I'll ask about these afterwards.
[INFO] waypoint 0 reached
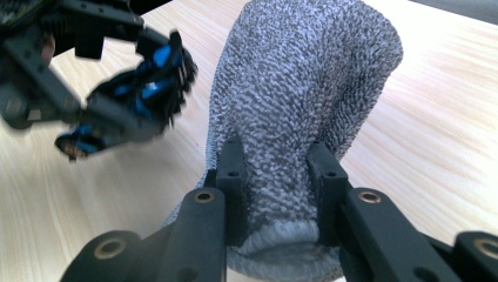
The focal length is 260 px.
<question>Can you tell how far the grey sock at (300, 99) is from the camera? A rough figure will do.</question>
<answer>90 mm.</answer>
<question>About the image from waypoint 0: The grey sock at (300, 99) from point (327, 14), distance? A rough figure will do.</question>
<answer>37 mm.</answer>
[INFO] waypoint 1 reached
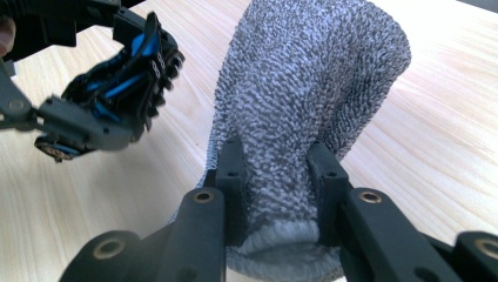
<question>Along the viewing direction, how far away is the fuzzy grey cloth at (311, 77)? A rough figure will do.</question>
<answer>91 mm.</answer>
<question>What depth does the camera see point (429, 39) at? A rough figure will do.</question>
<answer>291 mm.</answer>
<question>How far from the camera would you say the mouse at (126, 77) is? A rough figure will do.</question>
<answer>129 mm.</answer>
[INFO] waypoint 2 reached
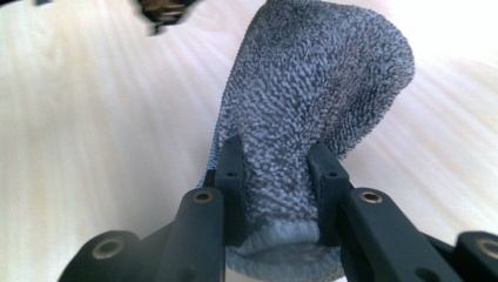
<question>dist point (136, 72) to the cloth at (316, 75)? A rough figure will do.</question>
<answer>223 mm.</answer>
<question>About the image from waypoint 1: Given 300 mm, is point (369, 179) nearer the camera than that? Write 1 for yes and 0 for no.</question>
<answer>1</answer>
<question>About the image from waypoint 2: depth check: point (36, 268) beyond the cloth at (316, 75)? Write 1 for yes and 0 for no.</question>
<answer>1</answer>
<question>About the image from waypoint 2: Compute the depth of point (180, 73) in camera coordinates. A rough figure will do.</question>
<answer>253 mm.</answer>
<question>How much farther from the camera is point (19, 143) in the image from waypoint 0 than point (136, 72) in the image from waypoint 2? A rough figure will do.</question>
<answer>47 mm.</answer>
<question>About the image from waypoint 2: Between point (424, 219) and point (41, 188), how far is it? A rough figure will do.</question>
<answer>275 mm.</answer>
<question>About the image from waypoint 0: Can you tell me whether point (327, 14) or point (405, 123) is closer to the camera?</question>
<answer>Point (327, 14).</answer>
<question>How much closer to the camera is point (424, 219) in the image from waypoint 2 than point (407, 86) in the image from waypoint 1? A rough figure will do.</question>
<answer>97 mm.</answer>
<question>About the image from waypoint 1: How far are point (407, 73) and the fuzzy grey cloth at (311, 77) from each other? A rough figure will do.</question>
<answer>233 mm.</answer>
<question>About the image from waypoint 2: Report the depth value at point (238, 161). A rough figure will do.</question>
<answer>83 mm.</answer>
